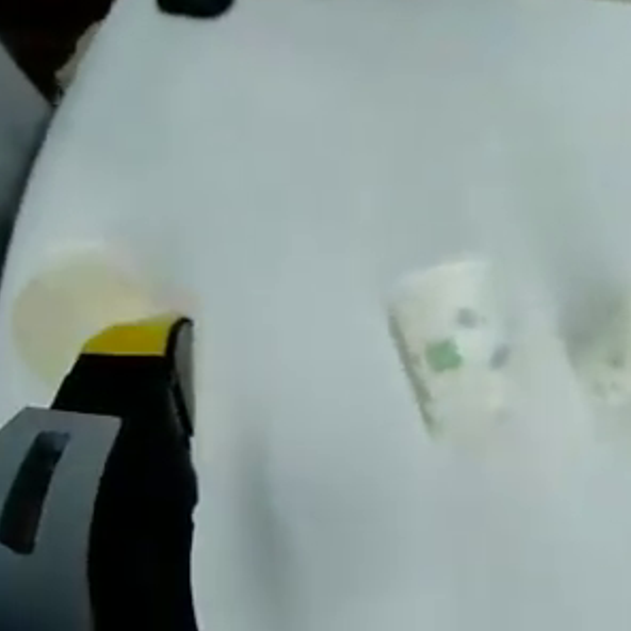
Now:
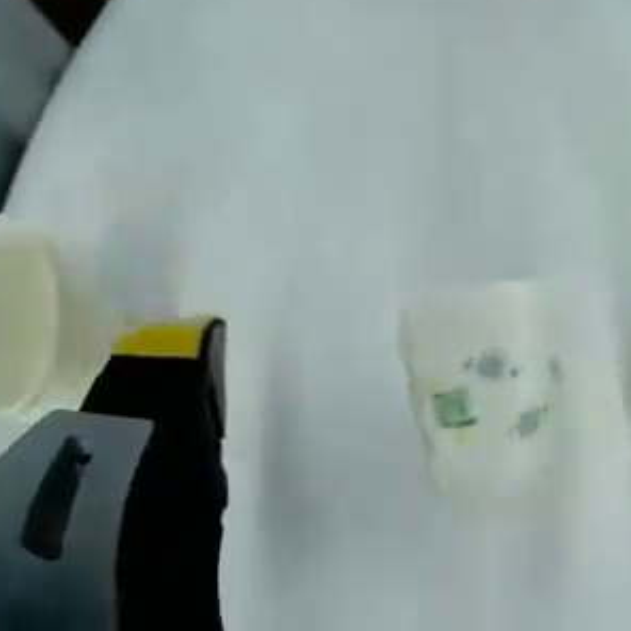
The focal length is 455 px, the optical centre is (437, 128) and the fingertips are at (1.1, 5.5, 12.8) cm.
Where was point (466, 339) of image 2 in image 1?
[442, 301]
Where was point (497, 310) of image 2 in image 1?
[462, 279]
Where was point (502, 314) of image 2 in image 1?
[466, 282]
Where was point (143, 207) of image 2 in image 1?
[129, 246]
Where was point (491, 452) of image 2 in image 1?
[474, 385]
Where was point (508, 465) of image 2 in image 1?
[488, 395]
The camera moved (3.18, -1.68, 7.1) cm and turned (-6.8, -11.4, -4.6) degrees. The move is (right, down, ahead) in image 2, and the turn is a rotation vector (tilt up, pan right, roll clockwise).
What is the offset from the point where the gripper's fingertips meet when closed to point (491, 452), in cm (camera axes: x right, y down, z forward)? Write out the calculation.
In image 1: (474, 385)
Lens distortion: too large to triangulate
Estimated depth ~ 14.8 cm
Right of the camera ~ 2.2 cm
Down from the camera ~ 13.1 cm
Offset = (right, down, depth) - fingertips = (2.2, 13.1, 14.8) - (1.1, 5.5, 12.8) = (1.1, 7.6, 2.0) cm
Between the fingers? no
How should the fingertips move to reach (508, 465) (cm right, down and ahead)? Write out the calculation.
In image 1: (488, 395)
Lens distortion: too large to triangulate
Estimated depth ~ 14.6 cm
Right of the camera ~ 2.9 cm
Down from the camera ~ 13.8 cm
Offset = (right, down, depth) - fingertips = (2.9, 13.8, 14.6) - (1.1, 5.5, 12.8) = (1.8, 8.3, 1.8) cm
Between the fingers? no
